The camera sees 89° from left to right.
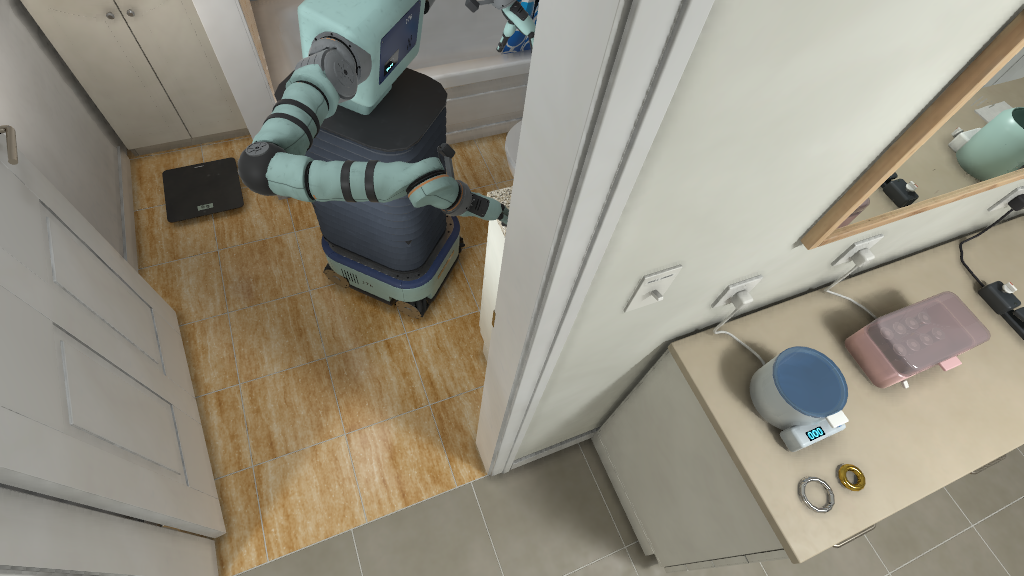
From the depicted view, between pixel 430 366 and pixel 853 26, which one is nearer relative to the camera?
pixel 853 26

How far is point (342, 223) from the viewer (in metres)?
1.78

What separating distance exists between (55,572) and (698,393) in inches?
50.00

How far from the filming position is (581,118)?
0.48 m

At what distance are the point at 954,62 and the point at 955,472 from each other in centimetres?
89.4

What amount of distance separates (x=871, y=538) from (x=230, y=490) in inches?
85.53

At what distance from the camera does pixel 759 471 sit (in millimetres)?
1062

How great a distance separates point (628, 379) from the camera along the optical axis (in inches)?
55.30

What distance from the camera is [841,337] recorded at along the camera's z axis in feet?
4.08

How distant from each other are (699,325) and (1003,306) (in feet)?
2.56

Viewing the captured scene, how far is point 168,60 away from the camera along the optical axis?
2.06m

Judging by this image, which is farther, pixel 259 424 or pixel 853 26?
pixel 259 424

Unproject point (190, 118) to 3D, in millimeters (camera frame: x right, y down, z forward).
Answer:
(-1395, -735, 2290)

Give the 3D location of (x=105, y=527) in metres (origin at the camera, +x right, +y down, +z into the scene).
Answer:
(-0.854, 0.503, 1.109)

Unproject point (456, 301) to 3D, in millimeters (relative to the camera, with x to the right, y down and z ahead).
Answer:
(-225, 55, 2145)

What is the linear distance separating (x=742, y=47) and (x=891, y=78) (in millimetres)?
278

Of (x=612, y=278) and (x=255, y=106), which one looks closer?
(x=612, y=278)

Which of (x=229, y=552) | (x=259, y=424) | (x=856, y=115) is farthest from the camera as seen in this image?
(x=259, y=424)

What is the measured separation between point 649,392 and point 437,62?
2.17 metres

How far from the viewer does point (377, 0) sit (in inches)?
45.78

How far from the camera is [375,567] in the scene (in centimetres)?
164.2

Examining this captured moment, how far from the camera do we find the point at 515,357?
964mm

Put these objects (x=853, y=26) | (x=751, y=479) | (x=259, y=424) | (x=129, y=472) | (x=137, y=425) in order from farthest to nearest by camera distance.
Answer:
(x=259, y=424) → (x=137, y=425) → (x=129, y=472) → (x=751, y=479) → (x=853, y=26)
